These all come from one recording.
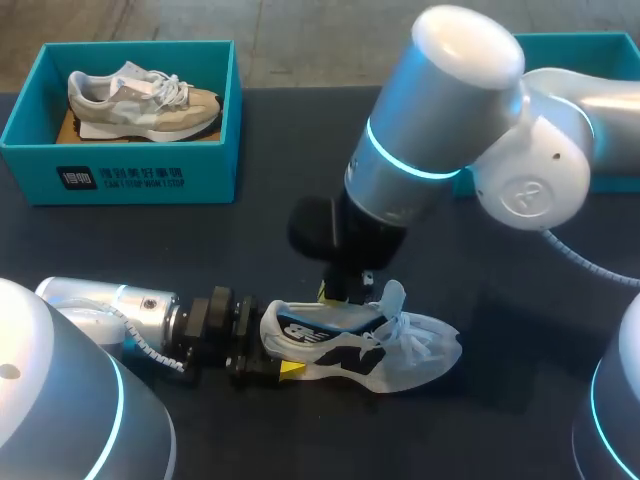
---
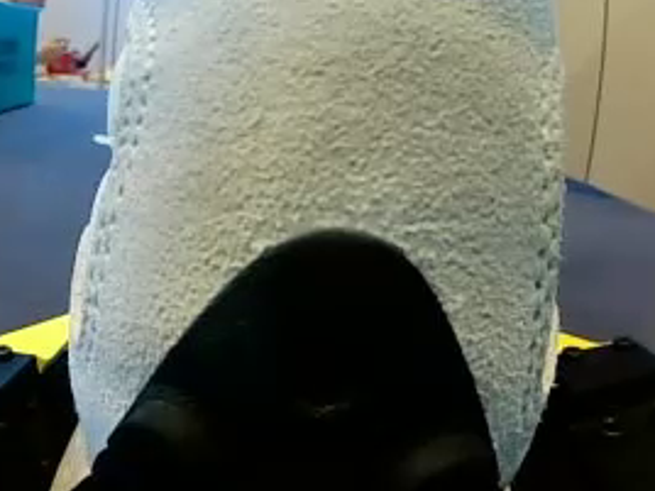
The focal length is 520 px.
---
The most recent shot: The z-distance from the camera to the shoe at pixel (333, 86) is 5.8 cm.
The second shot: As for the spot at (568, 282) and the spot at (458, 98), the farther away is the spot at (568, 282).
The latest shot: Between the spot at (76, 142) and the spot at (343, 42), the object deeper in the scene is the spot at (76, 142).
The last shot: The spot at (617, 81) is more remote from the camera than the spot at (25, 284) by 201.3 cm.
